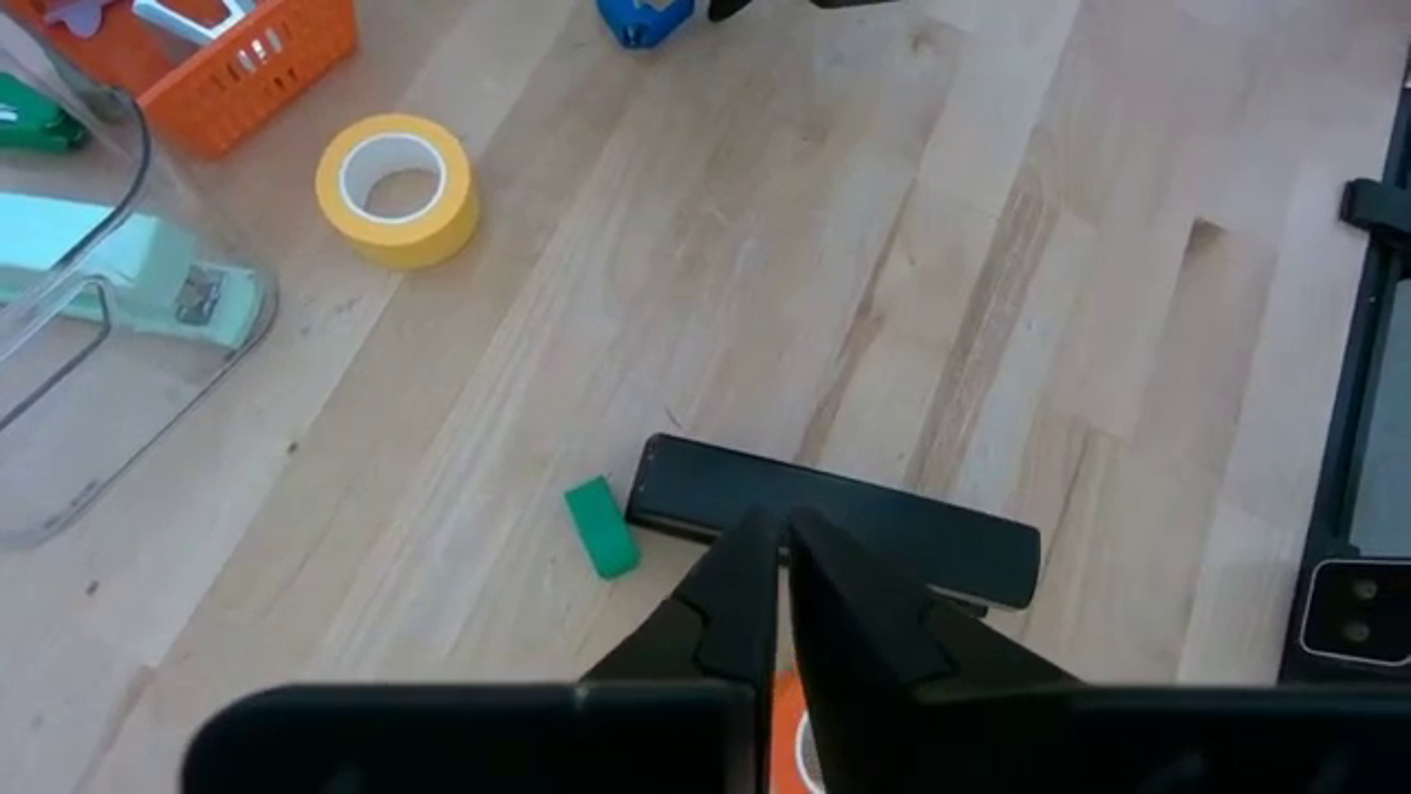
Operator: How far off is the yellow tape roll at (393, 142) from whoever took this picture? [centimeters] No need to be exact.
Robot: Maybe 30 centimeters.
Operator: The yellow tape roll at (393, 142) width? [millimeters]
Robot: Looks like 66 millimeters.
